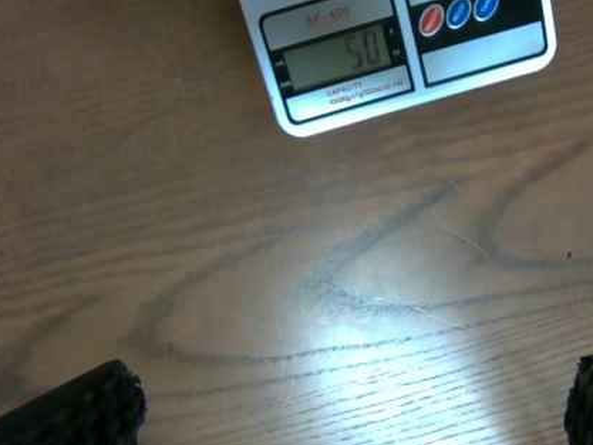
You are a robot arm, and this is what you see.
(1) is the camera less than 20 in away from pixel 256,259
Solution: yes
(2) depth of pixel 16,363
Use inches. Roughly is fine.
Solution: 12 in
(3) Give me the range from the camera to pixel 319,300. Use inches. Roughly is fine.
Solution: 11 in
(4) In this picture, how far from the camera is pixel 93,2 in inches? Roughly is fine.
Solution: 10 in
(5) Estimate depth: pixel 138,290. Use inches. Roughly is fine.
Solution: 11 in
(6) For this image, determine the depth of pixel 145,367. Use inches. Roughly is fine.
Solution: 11 in
